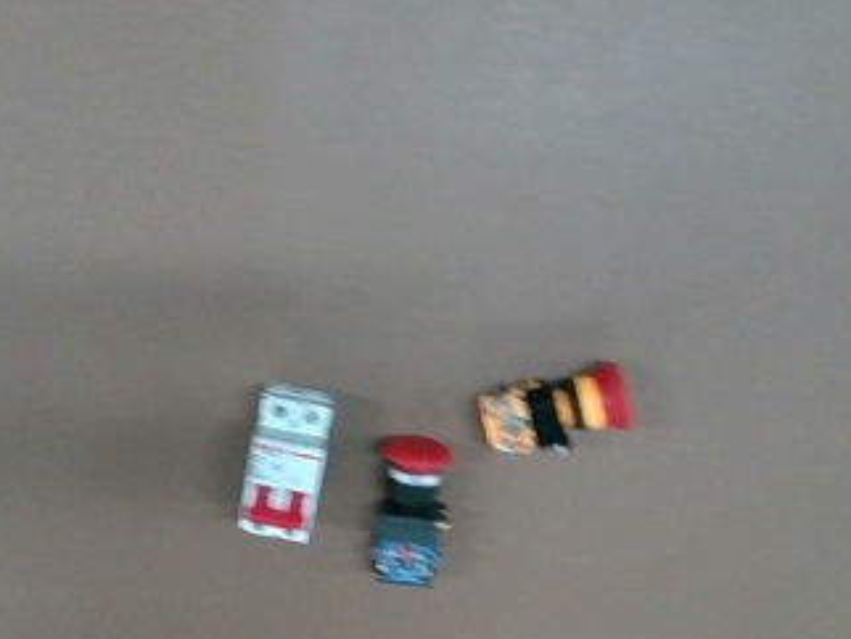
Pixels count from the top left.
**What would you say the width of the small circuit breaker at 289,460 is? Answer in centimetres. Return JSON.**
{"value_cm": 4.0}

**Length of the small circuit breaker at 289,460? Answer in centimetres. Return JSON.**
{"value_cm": 7.8}

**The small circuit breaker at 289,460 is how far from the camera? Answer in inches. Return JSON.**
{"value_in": 20.4}

